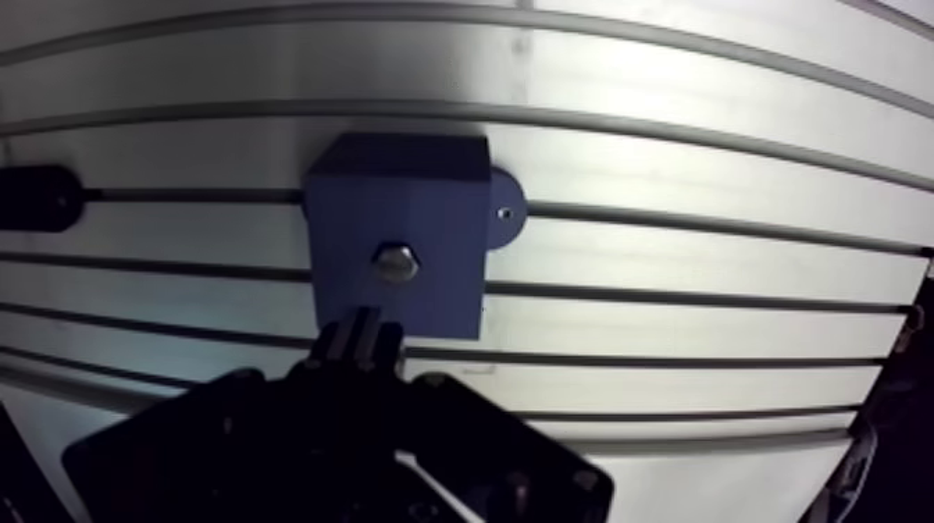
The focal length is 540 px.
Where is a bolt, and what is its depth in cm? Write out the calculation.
Pixel: (394, 260)
Endpoints: (374, 263), (419, 263)
Size in pixels = 419 - 374 = 45 px
True size ≈ 1.8 cm
Depth = focal length · true size / size in pixels = 540 · 1.8 / 45 = 21.6 cm
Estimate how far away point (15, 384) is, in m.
0.36
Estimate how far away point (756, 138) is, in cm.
25.4
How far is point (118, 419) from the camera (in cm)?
36.2
